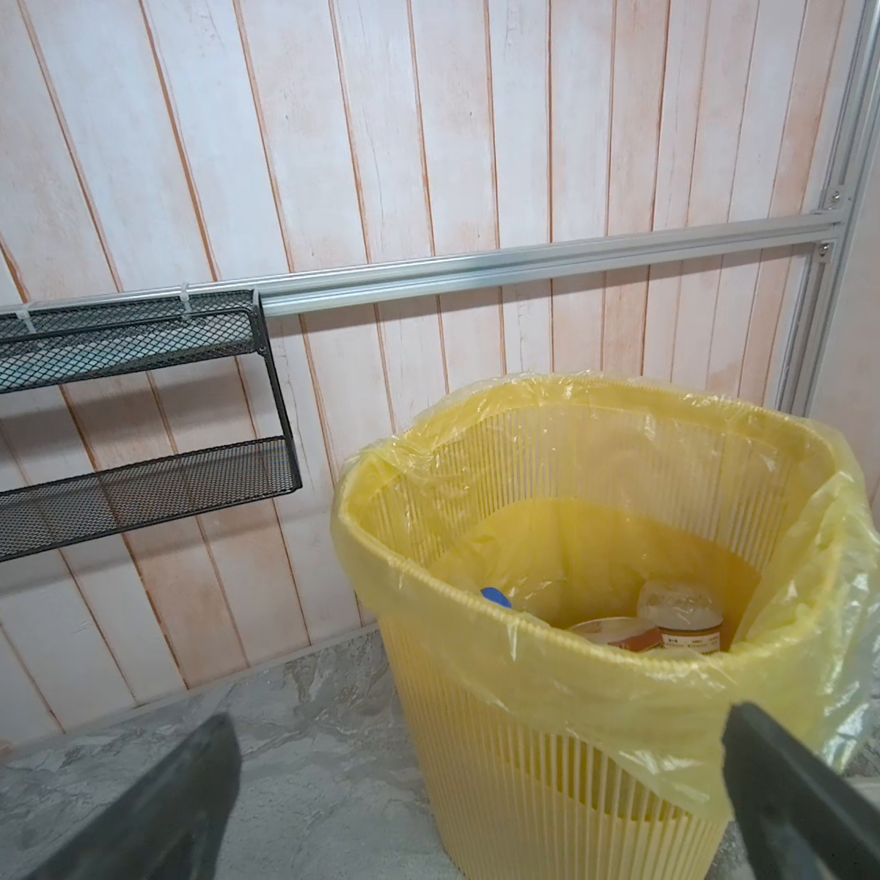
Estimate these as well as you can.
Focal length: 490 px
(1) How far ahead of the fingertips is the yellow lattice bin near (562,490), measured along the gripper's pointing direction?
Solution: approximately 11.9 inches
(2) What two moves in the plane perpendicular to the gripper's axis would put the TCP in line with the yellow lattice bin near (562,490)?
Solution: 2.6 inches right, then 5.2 inches down
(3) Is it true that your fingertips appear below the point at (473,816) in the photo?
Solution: no
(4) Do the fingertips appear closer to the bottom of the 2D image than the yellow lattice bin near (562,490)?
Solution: yes
